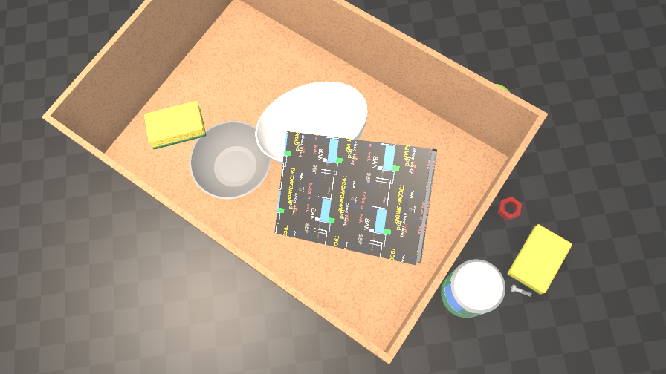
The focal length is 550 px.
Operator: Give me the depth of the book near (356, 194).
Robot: roughly 740 millimeters
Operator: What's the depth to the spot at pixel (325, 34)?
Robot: roughly 936 millimeters
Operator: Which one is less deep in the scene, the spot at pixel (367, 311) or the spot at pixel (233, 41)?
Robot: the spot at pixel (367, 311)
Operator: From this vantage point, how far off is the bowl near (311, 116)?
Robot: roughly 938 millimeters
